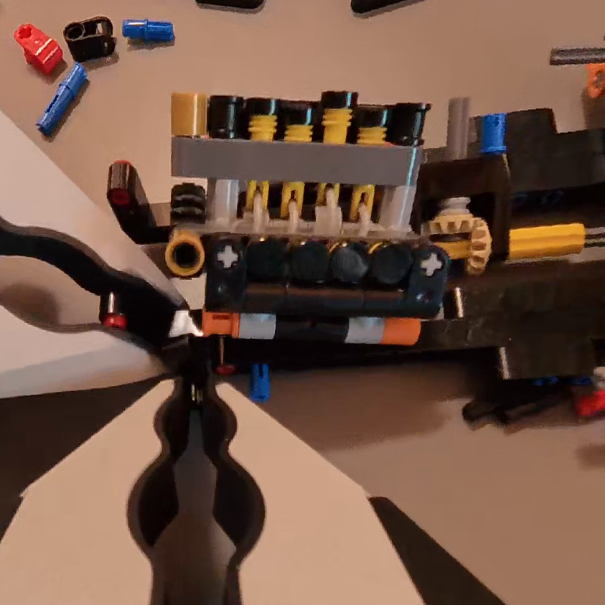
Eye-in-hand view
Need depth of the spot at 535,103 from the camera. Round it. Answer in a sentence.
The depth is 19cm.
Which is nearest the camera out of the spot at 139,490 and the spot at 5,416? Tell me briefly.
Looks like the spot at 139,490.
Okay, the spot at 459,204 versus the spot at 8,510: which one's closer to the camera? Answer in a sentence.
The spot at 8,510 is closest.
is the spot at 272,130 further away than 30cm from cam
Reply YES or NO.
NO.
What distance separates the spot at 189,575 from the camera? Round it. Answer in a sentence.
The depth is 13cm.
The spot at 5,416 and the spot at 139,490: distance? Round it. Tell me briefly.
Looks like 9cm.
